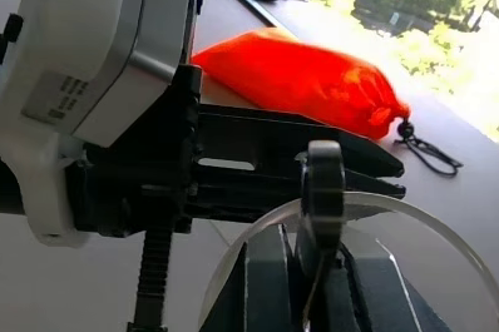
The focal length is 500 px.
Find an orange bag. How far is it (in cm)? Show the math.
Pixel: (285, 74)
Edges: (211, 47), (406, 118)
Size in pixels = √((406 - 211)² + (118 - 47)²) = 208 px
Real size ≈ 20.2 cm
Distance from the camera = focal length × real size / size in pixels = 500 × 20.2 / 208 = 48.6 cm
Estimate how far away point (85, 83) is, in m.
0.105
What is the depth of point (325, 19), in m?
0.722
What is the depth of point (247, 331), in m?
0.065
